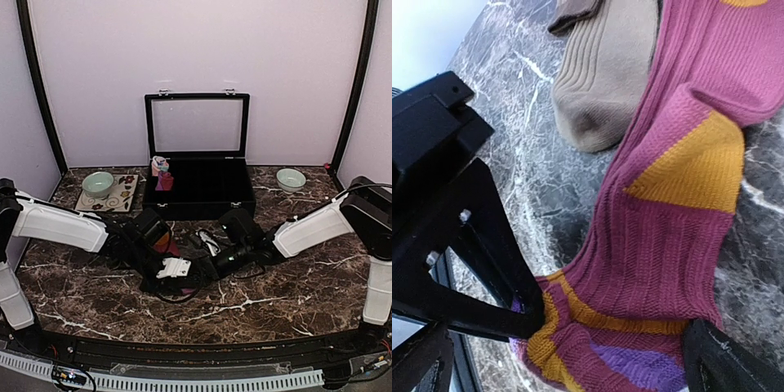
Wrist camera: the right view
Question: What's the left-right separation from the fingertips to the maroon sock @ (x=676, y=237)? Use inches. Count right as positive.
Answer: 1.6

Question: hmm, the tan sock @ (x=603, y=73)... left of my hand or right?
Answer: right

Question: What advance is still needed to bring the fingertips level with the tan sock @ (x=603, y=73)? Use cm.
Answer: 11.0

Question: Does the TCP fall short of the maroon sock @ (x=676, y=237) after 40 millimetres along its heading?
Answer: No

